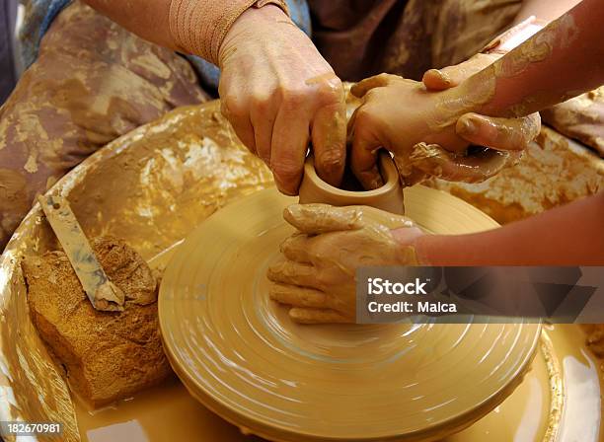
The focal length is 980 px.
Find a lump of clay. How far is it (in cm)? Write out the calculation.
Location: (96, 332)
Endpoints: (56, 252), (137, 390)
Span in pixels = √((137 - 56)² + (390 - 252)²) = 160 px
True span ≈ 16.1 cm
Depth = focal length × true span / span in pixels = 980 × 16.1 / 160 = 98.6 cm
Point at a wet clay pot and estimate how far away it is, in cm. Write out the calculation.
Location: (354, 188)
Endpoints: (300, 186), (402, 189)
Span in pixels = √((402 - 300)² + (189 - 186)²) = 102 px
True span ≈ 9.2 cm
Depth = focal length × true span / span in pixels = 980 × 9.2 / 102 = 88.4 cm
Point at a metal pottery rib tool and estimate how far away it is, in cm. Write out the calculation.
Location: (81, 255)
Endpoints: (46, 195), (113, 311)
Span in pixels = √((113 - 46)² + (311 - 195)²) = 134 px
True span ≈ 13.9 cm
Depth = focal length × true span / span in pixels = 980 × 13.9 / 134 = 101.7 cm
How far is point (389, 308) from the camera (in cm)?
88.6
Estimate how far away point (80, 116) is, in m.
1.18
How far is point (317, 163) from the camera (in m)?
0.92
